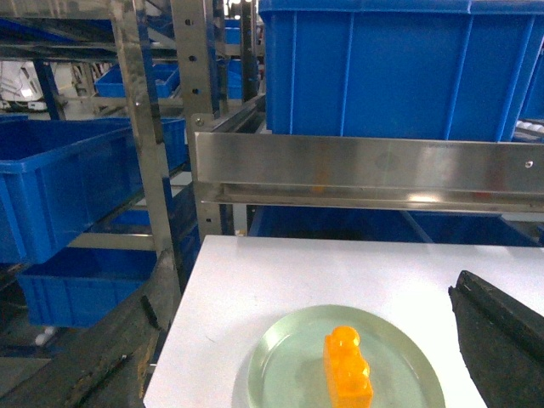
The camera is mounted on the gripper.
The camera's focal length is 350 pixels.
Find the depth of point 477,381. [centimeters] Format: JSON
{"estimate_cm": 9.0}
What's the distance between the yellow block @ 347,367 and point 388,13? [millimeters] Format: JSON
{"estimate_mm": 376}
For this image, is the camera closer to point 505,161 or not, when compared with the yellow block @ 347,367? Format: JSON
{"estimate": false}
